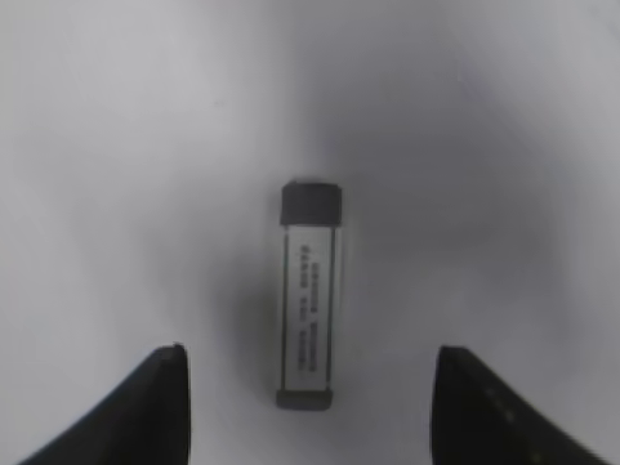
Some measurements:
(1) The eraser at pixel (312, 291) is how far from the camera? A rough figure will do.
Solution: Around 6 inches
(2) How far does pixel (228, 423) lie from the point of view of this shot? A rough figure will do.
Solution: Around 7 inches
(3) Please report the distance between the lens and pixel (307, 406). A rough figure will do.
Solution: Around 7 inches
(4) In this photo, does pixel (361, 70) lie less than 11 inches from the point the shot was taken from? Answer yes or no.
Solution: Yes
